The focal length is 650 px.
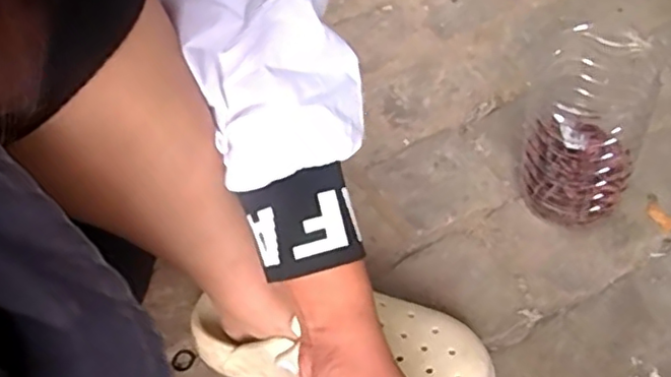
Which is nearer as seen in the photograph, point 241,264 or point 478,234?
point 241,264

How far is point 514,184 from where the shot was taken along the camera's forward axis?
0.635 meters

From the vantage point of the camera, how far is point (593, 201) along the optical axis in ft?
1.815

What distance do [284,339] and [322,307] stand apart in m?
0.125

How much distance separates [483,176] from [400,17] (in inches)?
11.69

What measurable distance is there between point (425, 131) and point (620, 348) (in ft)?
0.998

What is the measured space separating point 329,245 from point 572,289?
28.6 centimetres

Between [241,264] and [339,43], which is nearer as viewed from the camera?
[339,43]

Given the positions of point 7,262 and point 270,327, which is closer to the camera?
point 7,262

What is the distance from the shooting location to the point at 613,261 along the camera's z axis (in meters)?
0.563

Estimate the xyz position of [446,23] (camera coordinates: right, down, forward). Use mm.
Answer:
(139, -205, 813)

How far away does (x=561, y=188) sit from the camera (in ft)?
1.796

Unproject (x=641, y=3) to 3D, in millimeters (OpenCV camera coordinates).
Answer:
(369, -223, 770)

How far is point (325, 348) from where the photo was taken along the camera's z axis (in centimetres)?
35.9

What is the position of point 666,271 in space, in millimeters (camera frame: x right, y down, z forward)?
(290, 73, 547)

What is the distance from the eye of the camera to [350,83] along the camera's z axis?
0.379 meters

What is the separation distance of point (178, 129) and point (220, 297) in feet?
0.519

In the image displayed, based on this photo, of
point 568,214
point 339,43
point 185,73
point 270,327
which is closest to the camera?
point 185,73

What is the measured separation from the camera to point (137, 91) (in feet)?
0.990

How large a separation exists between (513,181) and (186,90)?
391mm

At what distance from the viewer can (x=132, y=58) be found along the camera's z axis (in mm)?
288

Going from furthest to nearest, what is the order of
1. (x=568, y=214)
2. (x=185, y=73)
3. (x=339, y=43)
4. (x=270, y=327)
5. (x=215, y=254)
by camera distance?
(x=568, y=214) > (x=270, y=327) > (x=215, y=254) > (x=339, y=43) > (x=185, y=73)

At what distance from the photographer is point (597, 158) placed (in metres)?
0.522
